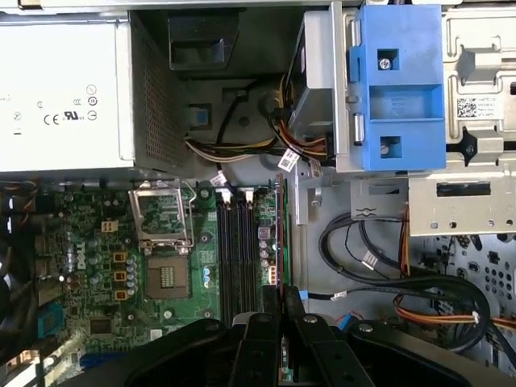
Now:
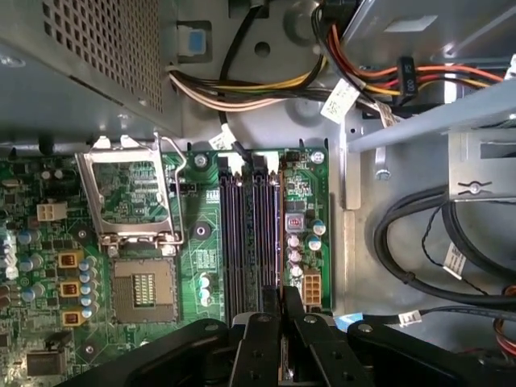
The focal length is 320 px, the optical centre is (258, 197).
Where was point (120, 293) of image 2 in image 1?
[151, 279]
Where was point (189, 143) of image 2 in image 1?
[197, 182]
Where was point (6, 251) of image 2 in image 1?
[78, 251]
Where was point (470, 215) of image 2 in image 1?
[381, 228]
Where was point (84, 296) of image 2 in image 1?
[129, 280]
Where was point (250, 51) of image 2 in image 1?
[236, 122]
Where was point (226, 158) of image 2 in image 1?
[220, 192]
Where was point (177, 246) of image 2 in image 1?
[189, 248]
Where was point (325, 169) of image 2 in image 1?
[284, 199]
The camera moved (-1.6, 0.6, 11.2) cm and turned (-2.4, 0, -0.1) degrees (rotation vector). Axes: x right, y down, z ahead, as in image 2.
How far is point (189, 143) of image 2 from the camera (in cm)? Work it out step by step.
Match in image 1: (197, 182)
Lens distortion: small
With the camera's turn undone = (197, 182) rotated by (2.4, 0, 0.1) degrees = (197, 168)
Disparity in y = 168 − 143 = 25 px
Pixels from centre = 168 − 197 = -29 px
Depth = (focal length × move down − pixels from centre × move ahead) / disparity = (320 × 0.6 − (-29) × 11.2) / 25 = (192 − (-324.8)) / 25 = 516.8 / 25 = 20.7 cm
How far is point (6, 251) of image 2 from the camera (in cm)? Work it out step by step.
Match in image 1: (78, 251)
Lens distortion: small
With the camera's turn undone = (78, 251) rotated by (2.4, 0, 0.1) degrees = (79, 237)
Disparity in x = 79 − 6 = 73 px
Pixels from centre = 79 − 258 = -179 px
Depth = (focal length × move right − pixels from centre × move ahead) / disparity = (320 × (-1.6) − (-179) × 11.2) / 73 = (-512 − (-2004.8)) / 73 = 1492.8 / 73 = 20.4 cm
